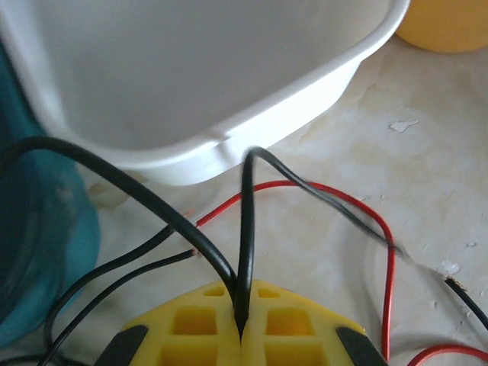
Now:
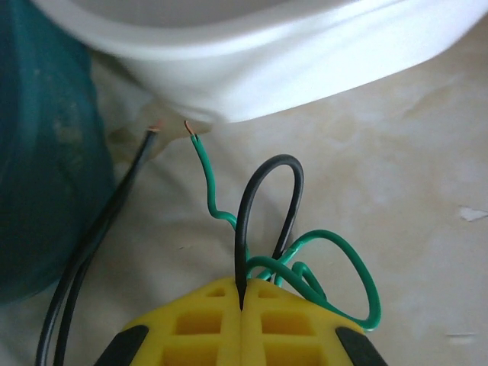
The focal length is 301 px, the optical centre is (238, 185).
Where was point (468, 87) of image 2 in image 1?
[339, 113]
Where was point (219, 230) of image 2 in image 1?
[183, 245]
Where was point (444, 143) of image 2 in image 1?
[329, 154]
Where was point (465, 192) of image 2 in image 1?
[348, 185]
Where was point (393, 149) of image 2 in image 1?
[297, 164]
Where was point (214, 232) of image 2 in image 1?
[180, 247]
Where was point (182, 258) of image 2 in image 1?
[159, 271]
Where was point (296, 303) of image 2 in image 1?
on the gripper
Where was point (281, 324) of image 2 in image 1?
on the gripper
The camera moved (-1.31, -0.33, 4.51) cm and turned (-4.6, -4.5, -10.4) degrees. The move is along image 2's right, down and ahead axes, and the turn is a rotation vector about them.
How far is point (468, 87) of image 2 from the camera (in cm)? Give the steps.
Match in image 1: (339, 113)
Lens distortion: small
Corrected for the turn = (339, 113) rotated by (4.6, 4.5, 10.4) degrees = (383, 107)
Parallax in x = 383 - 468 = -85 px
Pixels from centre = 383 - 238 = 145 px
Depth = (focal length · move right - pixels from centre · move ahead) / parallax = (301 · (-1.31) - 145 · 4.51) / (-85) = (-394.31 - 653.95) / (-85) = -1048.26 / (-85) = 12.3 cm
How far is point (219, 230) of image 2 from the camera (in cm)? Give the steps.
Match in image 1: (183, 245)
Lens distortion: small
Corrected for the turn = (183, 245) rotated by (4.6, 4.5, 10.4) degrees = (200, 211)
Parallax in x = 200 - 219 = -19 px
Pixels from centre = 200 - 238 = -38 px
Depth = (focal length · move right - pixels from centre · move ahead) / parallax = (301 · (-1.31) - (-38) · 4.51) / (-19) = (-394.31 - (-171.38)) / (-19) = -222.93 / (-19) = 11.7 cm
